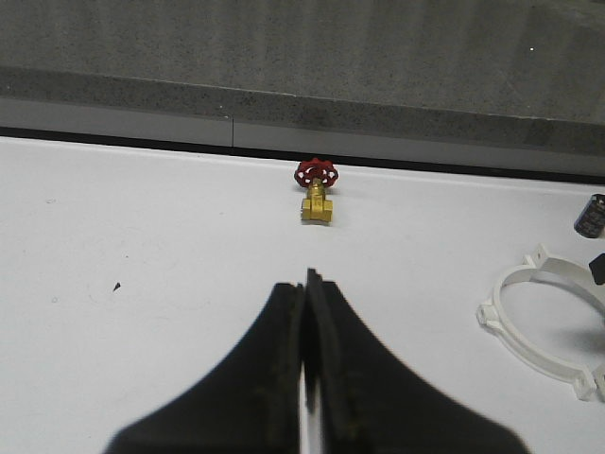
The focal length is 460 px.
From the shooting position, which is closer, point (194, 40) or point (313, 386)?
point (313, 386)

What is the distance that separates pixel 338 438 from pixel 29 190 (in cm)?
55.0

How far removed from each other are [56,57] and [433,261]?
0.50 m

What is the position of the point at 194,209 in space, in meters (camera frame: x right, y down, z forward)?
(-0.122, 0.004, 0.520)

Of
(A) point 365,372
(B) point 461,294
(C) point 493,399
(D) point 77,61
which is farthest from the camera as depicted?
(D) point 77,61

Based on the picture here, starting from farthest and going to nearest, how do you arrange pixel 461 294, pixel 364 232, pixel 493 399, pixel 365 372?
pixel 364 232 → pixel 461 294 → pixel 493 399 → pixel 365 372

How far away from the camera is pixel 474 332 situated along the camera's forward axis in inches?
16.93

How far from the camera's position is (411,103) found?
22.13 inches

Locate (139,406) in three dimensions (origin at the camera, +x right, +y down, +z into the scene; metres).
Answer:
(-0.121, 0.148, 0.346)

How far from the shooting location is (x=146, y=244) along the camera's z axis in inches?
18.59

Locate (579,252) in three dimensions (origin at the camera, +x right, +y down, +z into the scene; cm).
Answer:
(31.4, 5.2, 53.1)

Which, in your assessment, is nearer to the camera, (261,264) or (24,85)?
(261,264)

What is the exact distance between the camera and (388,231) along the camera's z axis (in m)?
0.53

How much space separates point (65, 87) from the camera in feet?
1.80

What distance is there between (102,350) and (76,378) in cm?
2.8

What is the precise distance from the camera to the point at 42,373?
0.36 metres

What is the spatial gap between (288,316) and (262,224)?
16.27 inches

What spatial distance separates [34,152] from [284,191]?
1.010ft

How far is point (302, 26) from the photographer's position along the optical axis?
73.0 cm

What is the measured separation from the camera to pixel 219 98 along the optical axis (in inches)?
21.80

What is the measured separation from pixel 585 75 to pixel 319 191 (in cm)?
46.7

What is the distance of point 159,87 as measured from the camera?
546mm

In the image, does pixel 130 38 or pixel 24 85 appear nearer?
pixel 24 85
